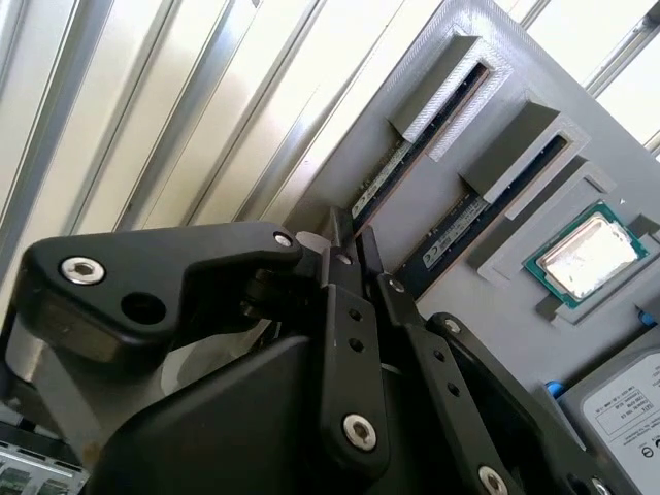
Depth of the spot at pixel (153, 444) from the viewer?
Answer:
0.052m
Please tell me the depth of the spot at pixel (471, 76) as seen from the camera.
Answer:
0.123m
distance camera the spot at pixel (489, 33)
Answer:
0.135m
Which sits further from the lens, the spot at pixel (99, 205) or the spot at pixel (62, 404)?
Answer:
The spot at pixel (99, 205)
